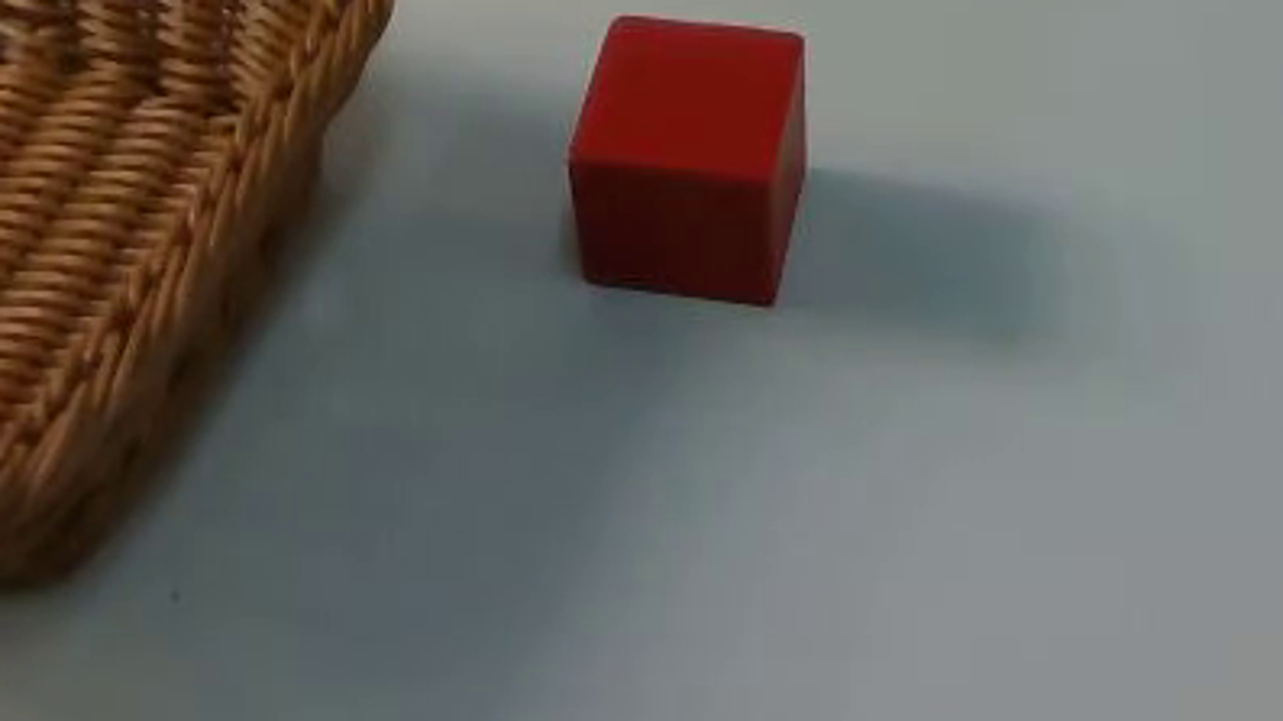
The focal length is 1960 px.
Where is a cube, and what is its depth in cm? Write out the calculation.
Pixel: (683, 156)
Edges: (673, 294), (700, 24)
Span in pixels = √((700 - 673)² + (294 - 24)²) = 271 px
Physical span ≈ 6.8 cm
Depth = focal length · physical span / span in pixels = 1960 · 6.8 / 271 = 49.2 cm
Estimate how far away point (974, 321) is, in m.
0.49
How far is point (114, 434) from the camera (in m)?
0.43
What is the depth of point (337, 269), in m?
0.51
